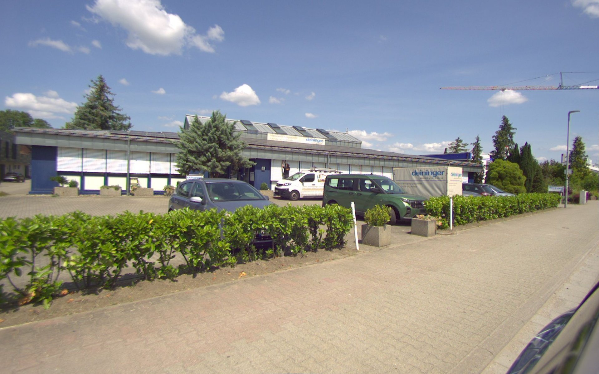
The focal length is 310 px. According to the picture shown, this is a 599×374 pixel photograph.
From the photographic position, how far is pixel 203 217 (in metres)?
4.48

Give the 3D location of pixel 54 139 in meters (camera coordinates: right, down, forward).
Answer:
(-12.76, -2.24, 16.39)

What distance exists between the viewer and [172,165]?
15983 mm

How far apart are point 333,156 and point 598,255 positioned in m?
17.9

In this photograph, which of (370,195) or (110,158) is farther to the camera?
(110,158)

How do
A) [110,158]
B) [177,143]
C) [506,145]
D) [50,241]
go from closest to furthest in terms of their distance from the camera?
[50,241] → [177,143] → [110,158] → [506,145]

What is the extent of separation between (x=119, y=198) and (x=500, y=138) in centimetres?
3478

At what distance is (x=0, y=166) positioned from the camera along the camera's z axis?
158 ft

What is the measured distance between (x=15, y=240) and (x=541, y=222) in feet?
48.9

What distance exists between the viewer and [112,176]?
1797 centimetres

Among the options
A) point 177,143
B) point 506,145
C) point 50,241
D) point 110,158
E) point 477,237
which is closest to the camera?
point 50,241

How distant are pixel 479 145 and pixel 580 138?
84.1 feet

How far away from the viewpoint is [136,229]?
3.77 meters

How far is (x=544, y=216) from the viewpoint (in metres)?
14.0

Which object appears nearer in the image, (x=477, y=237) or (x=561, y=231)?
(x=477, y=237)

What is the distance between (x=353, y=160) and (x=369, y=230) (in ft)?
58.9

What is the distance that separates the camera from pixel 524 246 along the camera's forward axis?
720 cm

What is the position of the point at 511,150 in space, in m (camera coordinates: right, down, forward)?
(21.92, -3.19, 31.43)

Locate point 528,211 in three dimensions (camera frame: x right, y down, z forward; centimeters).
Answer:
(1214, 140, 1610)

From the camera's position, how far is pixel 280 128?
32093 millimetres

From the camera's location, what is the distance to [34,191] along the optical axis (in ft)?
53.8

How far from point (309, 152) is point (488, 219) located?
13114mm

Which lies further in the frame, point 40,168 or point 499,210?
point 40,168
